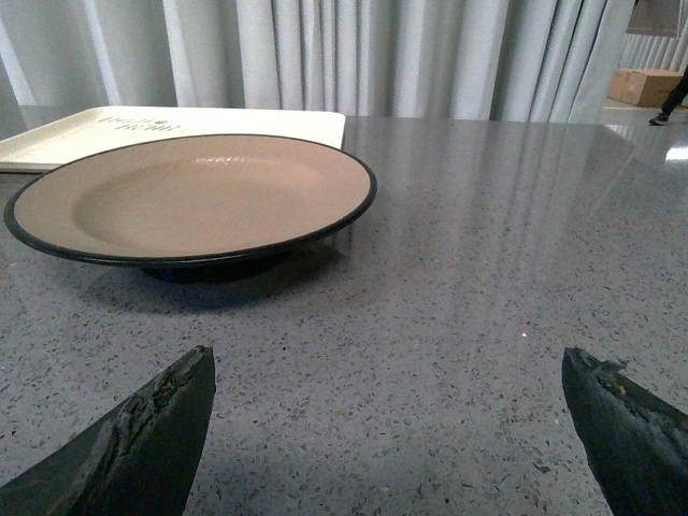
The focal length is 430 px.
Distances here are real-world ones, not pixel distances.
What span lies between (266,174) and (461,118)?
466 millimetres

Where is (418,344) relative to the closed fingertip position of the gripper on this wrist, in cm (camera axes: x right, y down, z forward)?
(3.0, 1.9, 11.7)

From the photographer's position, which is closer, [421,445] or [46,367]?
[421,445]

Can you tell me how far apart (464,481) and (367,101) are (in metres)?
0.623

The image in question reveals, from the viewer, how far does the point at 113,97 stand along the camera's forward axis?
678 millimetres

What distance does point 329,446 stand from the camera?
16.5 centimetres

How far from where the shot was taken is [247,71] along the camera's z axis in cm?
66.5

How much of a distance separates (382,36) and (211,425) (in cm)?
63.1

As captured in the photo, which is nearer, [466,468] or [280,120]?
[466,468]

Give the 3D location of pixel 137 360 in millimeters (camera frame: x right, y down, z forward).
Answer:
(-99, 47, 204)

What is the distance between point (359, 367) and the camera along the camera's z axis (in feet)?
0.664

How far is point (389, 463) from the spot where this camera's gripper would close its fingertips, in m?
0.079

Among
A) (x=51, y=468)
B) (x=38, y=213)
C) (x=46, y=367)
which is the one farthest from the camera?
(x=38, y=213)

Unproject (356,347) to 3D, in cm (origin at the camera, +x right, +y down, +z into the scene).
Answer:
(0.6, 4.2, 21.5)

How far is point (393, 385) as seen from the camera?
19.3 cm

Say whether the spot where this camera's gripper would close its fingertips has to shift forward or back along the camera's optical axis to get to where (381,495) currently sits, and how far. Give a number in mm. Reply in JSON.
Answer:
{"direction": "forward", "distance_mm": 48}

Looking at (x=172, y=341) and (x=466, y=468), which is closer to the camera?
(x=466, y=468)

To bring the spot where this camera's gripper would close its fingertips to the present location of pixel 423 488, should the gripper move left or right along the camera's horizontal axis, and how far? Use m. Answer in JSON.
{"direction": "right", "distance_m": 0.020}

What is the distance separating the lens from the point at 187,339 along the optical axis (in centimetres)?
21.7

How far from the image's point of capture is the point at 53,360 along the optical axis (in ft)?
0.665

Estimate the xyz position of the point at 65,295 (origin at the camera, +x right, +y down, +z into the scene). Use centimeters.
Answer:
(-16.5, 1.9, 25.0)

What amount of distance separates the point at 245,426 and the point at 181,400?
0.098 metres

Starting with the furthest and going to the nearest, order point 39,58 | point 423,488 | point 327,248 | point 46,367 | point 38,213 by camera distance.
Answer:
1. point 39,58
2. point 327,248
3. point 38,213
4. point 46,367
5. point 423,488

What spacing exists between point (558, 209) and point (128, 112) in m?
0.626

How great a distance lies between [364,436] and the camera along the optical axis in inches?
6.65

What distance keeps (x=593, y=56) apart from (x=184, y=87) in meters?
0.624

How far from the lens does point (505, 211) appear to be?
371 millimetres
